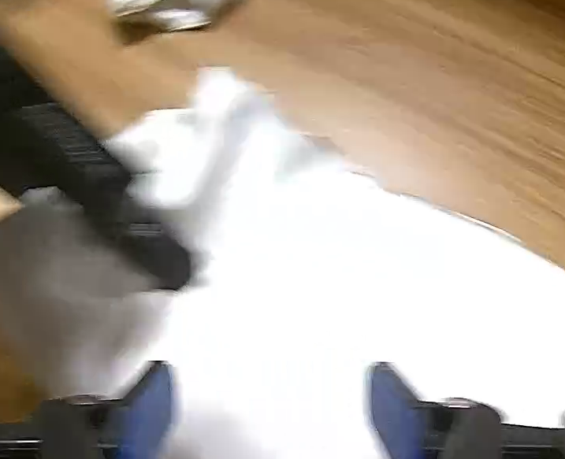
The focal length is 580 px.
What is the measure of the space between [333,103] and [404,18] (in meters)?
0.104

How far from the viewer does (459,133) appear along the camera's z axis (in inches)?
12.17

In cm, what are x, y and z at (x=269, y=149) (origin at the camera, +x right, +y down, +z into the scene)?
(-0.6, -3.7, 27.0)

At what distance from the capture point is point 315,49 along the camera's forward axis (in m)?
0.352

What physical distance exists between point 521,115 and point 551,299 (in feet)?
0.417

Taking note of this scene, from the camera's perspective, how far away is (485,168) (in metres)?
0.294

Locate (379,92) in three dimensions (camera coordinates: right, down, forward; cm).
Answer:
(5.6, -7.8, 32.7)

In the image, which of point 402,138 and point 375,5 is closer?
point 402,138

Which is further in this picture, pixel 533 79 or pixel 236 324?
pixel 533 79

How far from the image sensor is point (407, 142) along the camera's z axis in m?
0.303

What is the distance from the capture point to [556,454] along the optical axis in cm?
7.4

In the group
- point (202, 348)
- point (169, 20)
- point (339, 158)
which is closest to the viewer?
point (202, 348)

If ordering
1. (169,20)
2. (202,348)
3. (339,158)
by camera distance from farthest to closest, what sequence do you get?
1. (169,20)
2. (339,158)
3. (202,348)

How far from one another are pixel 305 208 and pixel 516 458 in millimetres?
199

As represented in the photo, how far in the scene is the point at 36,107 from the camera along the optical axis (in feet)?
0.436

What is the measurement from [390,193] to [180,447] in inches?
5.93

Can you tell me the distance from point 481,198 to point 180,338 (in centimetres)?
16.0

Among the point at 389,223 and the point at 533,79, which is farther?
the point at 533,79

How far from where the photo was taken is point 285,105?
0.318 m

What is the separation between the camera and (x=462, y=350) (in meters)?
0.231

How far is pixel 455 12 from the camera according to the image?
0.380 metres

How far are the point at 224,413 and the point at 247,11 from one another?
10.63 inches

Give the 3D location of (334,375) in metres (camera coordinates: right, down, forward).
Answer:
(0.021, 0.057, 0.226)
